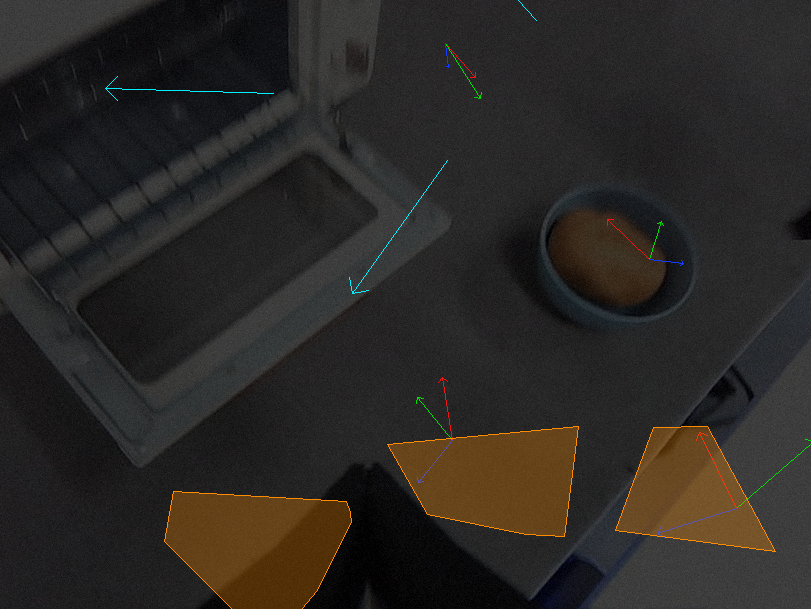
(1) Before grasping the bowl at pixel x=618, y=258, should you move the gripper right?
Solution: yes
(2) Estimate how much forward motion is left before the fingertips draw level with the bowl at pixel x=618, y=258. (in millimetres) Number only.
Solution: 393
